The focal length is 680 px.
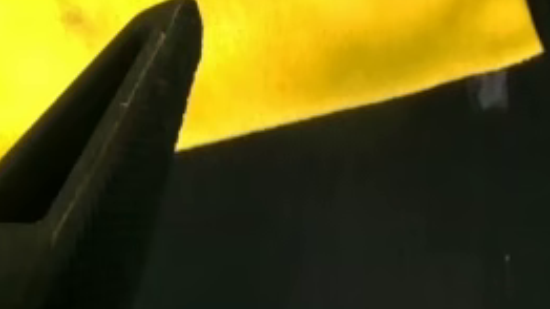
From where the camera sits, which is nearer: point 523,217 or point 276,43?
point 276,43

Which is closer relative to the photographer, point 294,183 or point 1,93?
point 1,93

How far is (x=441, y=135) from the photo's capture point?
30.4cm

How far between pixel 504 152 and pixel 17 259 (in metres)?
0.266

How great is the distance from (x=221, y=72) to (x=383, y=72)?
6.6cm

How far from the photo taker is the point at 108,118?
10.5cm

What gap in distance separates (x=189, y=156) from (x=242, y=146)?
0.022 metres

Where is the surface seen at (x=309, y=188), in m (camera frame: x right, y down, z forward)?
(0.017, 0.015, 0.307)

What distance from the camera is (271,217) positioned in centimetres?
31.1

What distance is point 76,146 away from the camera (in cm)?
10.3

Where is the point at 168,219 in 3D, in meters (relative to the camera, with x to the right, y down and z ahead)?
(-0.044, 0.028, 0.306)

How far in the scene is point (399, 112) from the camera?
298 millimetres

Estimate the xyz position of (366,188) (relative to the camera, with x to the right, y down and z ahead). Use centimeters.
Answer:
(4.3, 1.5, 31.0)

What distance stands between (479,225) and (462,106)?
0.064 m

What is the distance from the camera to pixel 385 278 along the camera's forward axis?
33.0 centimetres

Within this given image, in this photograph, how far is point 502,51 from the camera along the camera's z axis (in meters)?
0.276

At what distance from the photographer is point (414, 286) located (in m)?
0.333

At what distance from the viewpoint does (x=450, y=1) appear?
27.0 cm

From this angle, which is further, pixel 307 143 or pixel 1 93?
pixel 307 143

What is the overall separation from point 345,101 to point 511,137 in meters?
0.086
